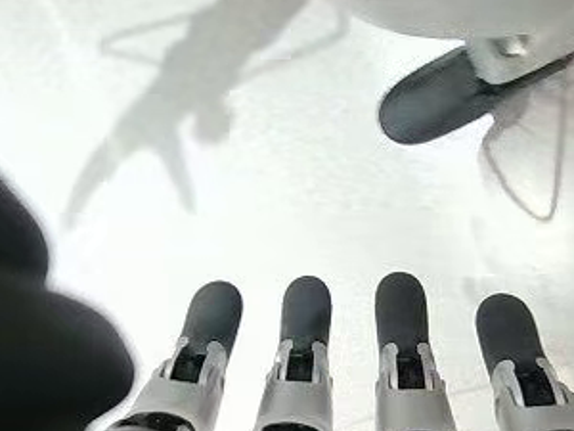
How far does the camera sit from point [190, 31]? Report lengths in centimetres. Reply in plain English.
Looking through the camera, point [190, 31] is about 62.3 centimetres away.
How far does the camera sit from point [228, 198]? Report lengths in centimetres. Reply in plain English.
Looking through the camera, point [228, 198] is about 61.0 centimetres away.
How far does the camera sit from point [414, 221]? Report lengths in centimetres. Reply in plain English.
Looking through the camera, point [414, 221] is about 56.1 centimetres away.
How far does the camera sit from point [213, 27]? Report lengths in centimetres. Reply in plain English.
Looking through the camera, point [213, 27] is about 61.8 centimetres away.
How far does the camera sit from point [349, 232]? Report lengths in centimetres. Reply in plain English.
Looking through the camera, point [349, 232] is about 57.8 centimetres away.
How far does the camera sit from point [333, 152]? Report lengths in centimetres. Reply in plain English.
Looking through the camera, point [333, 152] is about 58.4 centimetres away.
